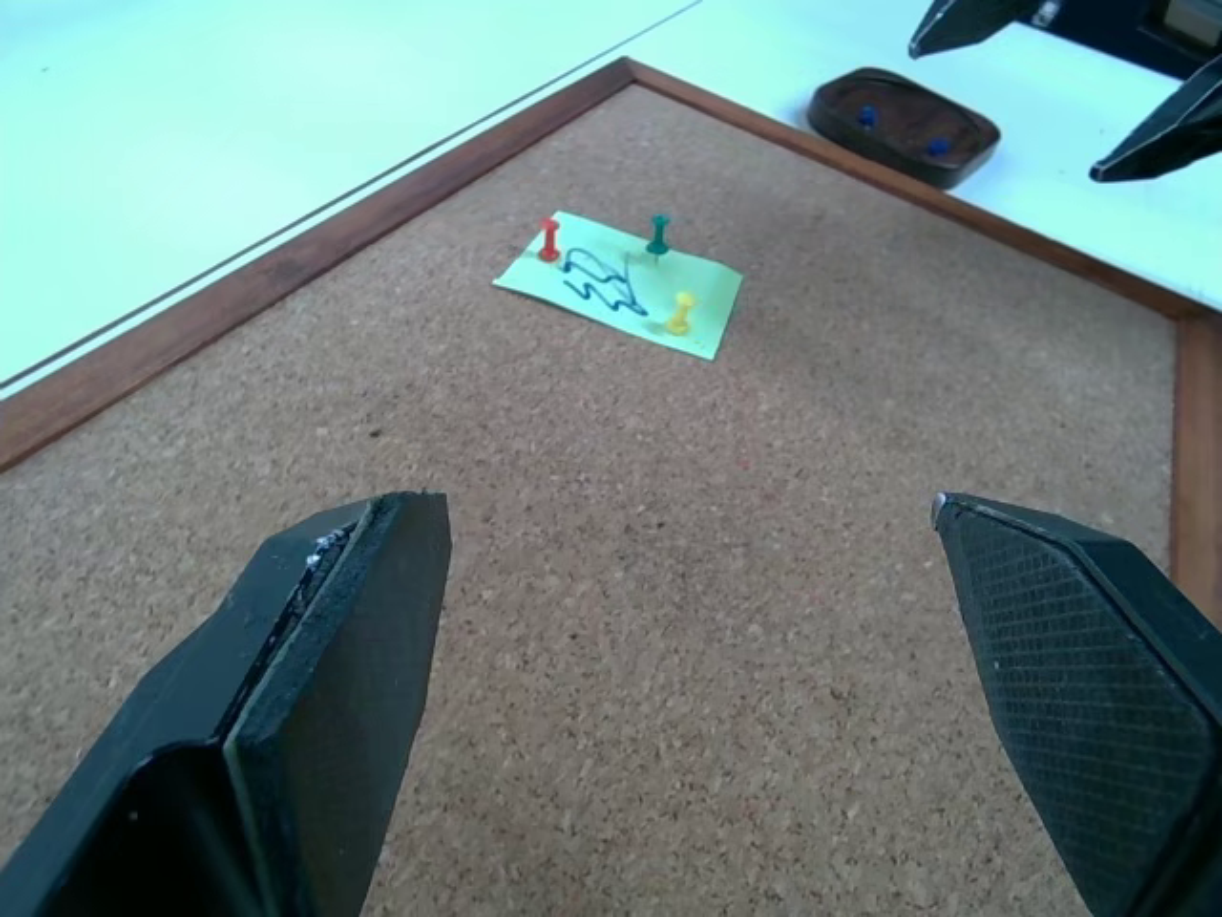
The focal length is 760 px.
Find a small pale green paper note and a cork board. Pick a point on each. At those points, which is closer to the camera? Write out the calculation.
Small pale green paper note: pixel (604, 277), depth ≈ 26.1 cm
Cork board: pixel (707, 702), depth ≈ 16.7 cm
Compare the depths: 16.7 < 26.1
Closer: cork board
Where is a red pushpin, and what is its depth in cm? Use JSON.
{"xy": [548, 253], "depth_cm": 26.5}
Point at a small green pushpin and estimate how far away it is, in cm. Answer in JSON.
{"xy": [655, 247], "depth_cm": 27.5}
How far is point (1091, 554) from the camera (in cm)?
7.5
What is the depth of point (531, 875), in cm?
13.9
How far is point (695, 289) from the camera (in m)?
0.267
